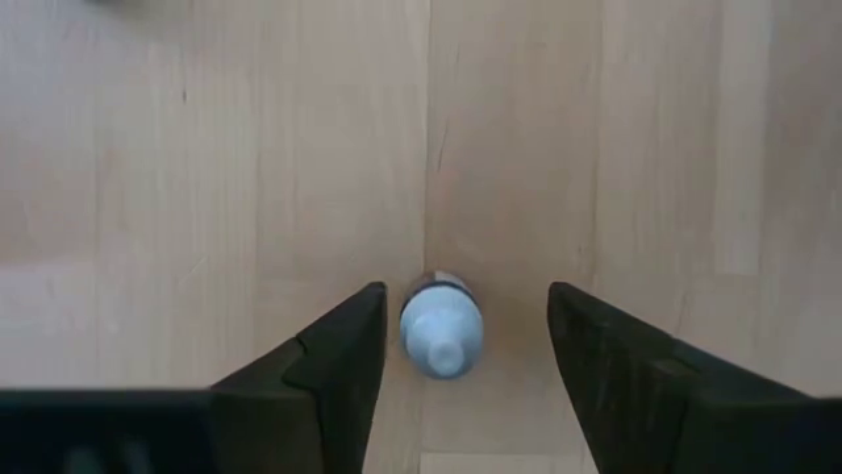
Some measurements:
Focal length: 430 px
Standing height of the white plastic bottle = 3.9cm
